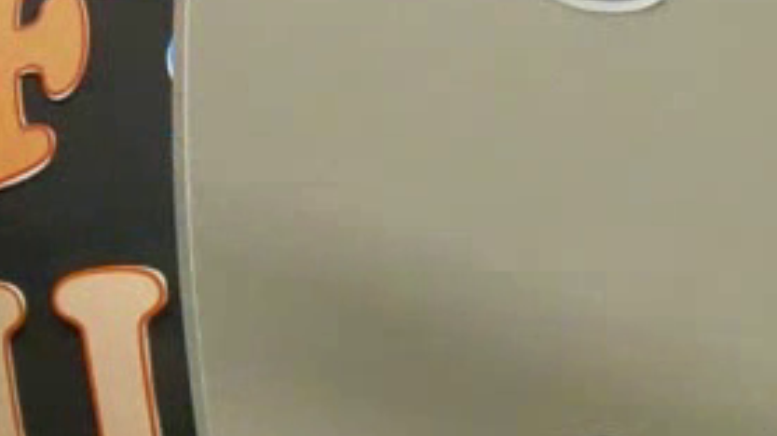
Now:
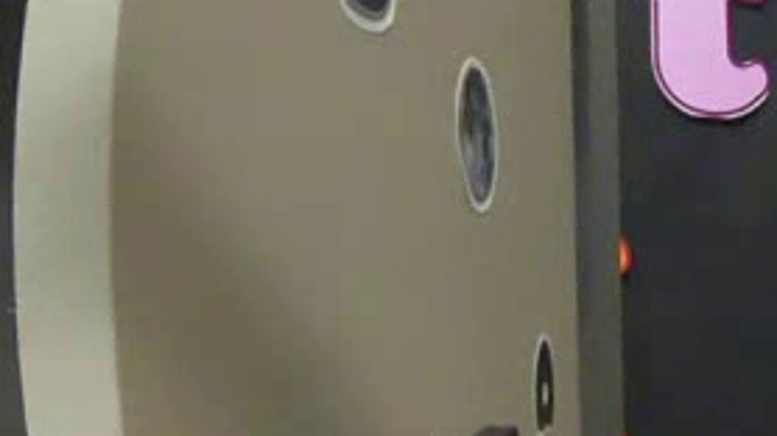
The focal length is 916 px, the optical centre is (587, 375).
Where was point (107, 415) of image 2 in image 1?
moved
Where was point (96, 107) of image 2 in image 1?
moved
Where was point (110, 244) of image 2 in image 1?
moved
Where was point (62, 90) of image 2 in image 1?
moved
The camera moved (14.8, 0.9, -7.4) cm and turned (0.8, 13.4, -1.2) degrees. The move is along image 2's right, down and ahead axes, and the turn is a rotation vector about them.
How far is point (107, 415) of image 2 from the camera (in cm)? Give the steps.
In image 1: it moved, so can't triangulate
Depth ≈ 10.0 cm
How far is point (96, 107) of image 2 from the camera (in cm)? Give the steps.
In image 1: it moved, so can't triangulate
Depth ≈ 9.5 cm
